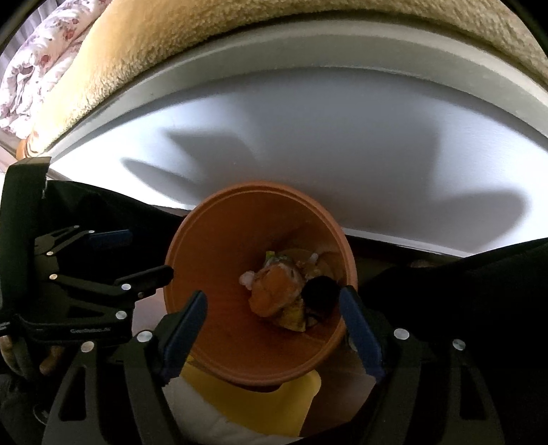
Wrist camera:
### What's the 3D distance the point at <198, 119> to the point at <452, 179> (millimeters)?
About 245mm.

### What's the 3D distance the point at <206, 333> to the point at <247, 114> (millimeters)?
About 278mm.

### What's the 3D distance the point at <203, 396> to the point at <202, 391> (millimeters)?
About 11mm.

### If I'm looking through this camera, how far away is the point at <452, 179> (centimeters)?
About 15.1cm.

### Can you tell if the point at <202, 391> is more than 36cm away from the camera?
Nope.

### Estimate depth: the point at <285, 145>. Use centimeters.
About 19.9cm.

